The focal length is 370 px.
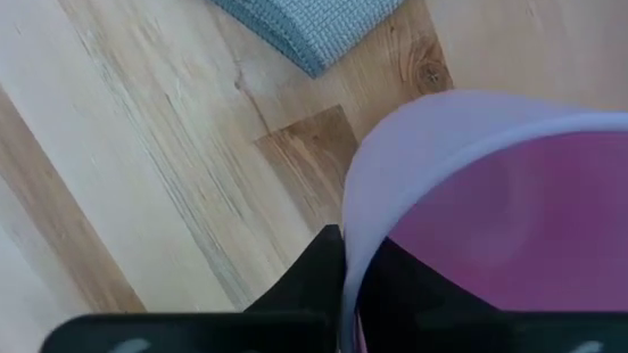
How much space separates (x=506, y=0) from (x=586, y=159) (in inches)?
2.55

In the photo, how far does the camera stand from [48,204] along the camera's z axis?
0.175 m

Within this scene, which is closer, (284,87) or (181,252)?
(284,87)

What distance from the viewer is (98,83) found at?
0.157m

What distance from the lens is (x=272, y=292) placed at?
66 mm

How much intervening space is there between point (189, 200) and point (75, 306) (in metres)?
0.092

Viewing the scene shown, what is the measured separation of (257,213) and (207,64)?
68 millimetres

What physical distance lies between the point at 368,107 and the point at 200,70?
7.1 centimetres

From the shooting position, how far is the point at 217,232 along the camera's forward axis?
0.569 ft

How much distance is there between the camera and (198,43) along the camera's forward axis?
0.149 m

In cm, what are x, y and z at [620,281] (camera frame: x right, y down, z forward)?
(9.6, 3.3, 11.6)

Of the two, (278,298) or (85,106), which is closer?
(278,298)

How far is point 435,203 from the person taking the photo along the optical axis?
0.503 feet

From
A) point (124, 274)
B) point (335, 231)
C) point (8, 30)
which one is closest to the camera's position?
point (335, 231)

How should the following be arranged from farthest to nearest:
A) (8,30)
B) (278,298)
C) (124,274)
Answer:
(124,274) > (8,30) > (278,298)

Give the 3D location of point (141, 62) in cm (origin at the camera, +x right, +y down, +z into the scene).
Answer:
(-7.2, -4.8, 15.3)

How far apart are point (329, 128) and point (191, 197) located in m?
0.071

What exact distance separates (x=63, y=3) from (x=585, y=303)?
22.4 cm

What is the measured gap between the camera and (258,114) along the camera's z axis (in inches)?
6.14

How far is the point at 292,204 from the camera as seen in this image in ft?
0.547

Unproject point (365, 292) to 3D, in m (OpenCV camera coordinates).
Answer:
(0.012, 0.026, 0.083)

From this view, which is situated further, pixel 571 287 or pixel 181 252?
pixel 181 252

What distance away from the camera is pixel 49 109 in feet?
0.530
